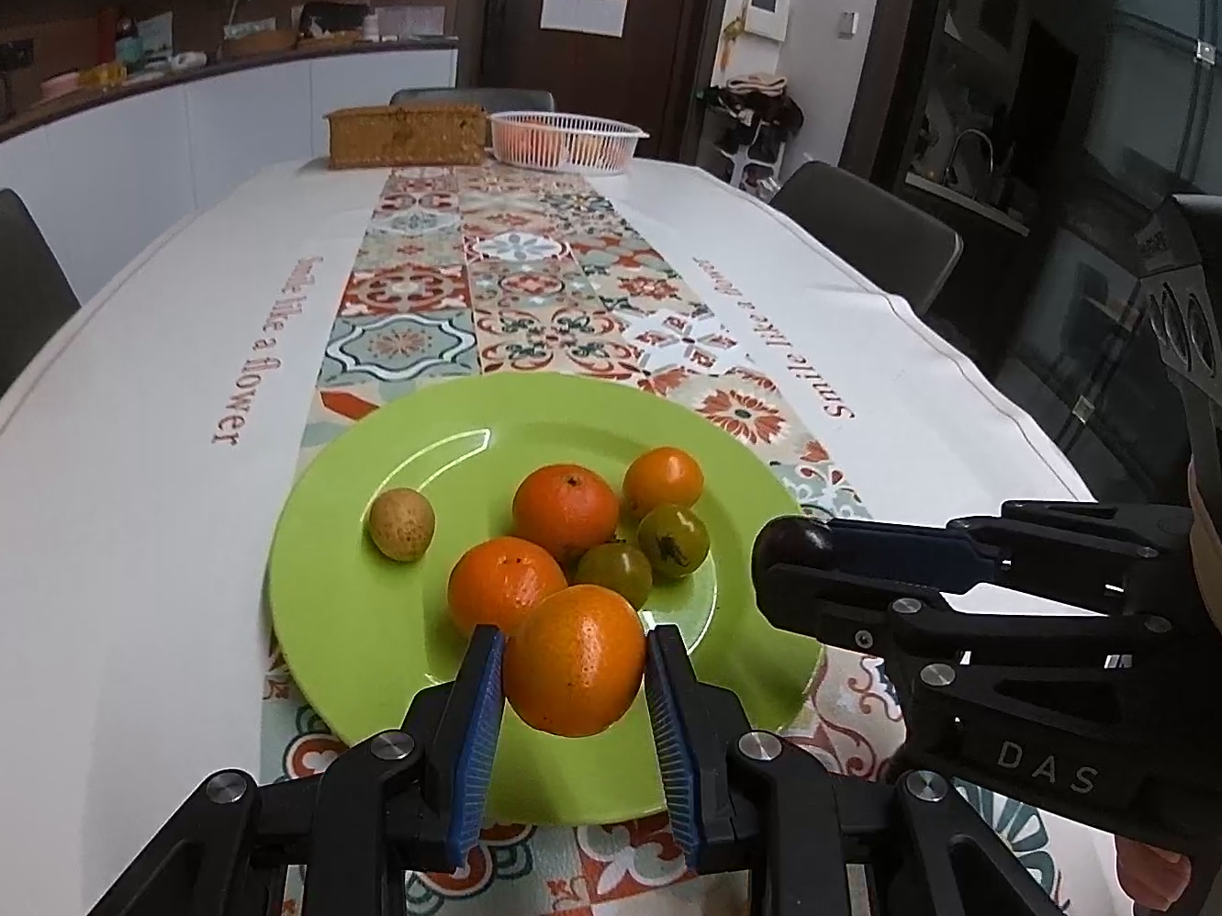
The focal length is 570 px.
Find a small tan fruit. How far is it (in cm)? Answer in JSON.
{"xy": [400, 523], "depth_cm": 20.3}
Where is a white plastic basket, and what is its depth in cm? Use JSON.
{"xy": [566, 138], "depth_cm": 74.2}
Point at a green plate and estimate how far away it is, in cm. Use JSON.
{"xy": [362, 590], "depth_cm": 19.5}
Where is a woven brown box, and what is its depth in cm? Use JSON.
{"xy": [408, 136], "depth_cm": 72.6}
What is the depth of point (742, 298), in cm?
46.9
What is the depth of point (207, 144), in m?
1.246
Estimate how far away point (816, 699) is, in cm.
19.5
